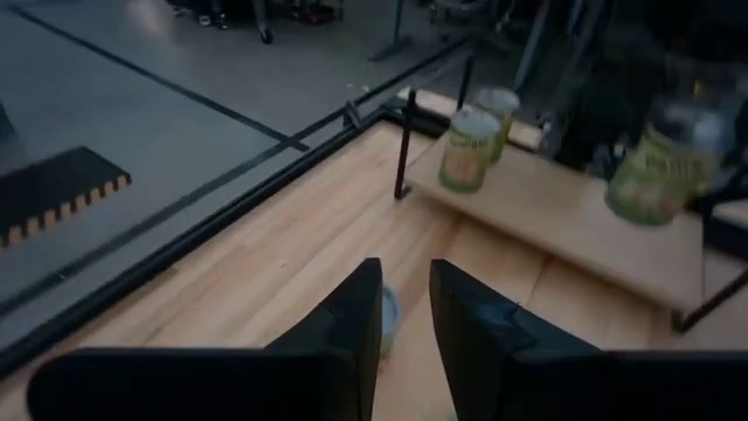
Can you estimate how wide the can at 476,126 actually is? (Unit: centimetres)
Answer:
~6.1 cm
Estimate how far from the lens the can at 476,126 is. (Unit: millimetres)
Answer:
~503 mm
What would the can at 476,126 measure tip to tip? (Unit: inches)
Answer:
~4.5 in
